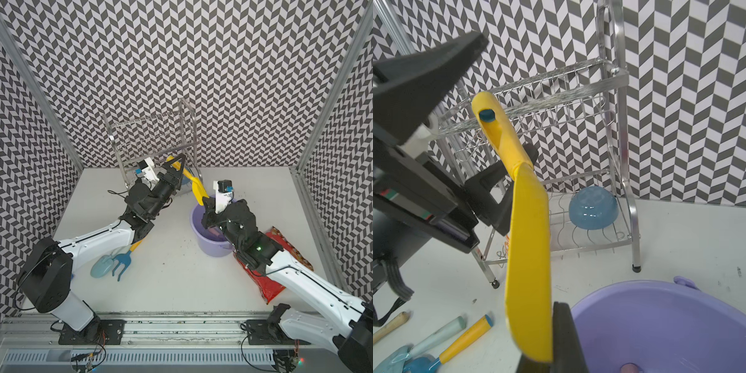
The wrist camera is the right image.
How far away does the blue bowl at (593,206) sit from the point where this was shot? Tell me briefly. -> 0.456 metres from the camera.
In this picture, how far from the camera is the wooden handle at (380,332)? Answer in a sentence. -> It's roughly 0.388 metres from the lens.
Looking at this photo, is the blue fork at (467,336) or pixel (579,33) farther from where the picture was taken? Answer in a sentence. -> I'd go with pixel (579,33).
What's the camera's distance to pixel (644,189)? Tell me briefly. -> Somewhere near 0.567 metres.
How far from the camera would you say pixel (421,184) is? Answer in a sentence. -> It's roughly 0.101 metres from the lens.
